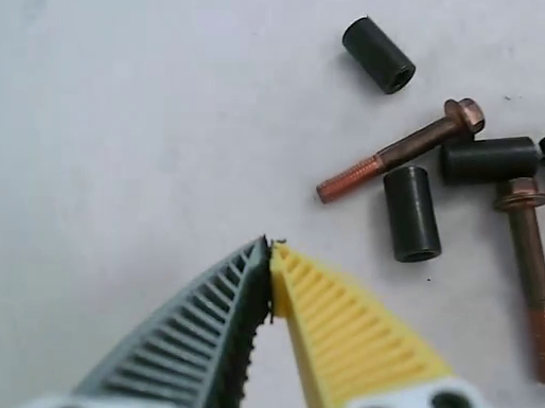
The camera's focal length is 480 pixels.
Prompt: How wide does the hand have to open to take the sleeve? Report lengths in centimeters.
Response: 1.7

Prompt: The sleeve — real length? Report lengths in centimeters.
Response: 3.8

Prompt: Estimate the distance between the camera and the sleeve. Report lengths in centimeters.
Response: 18.2

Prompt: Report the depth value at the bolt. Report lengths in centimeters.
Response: 20.0

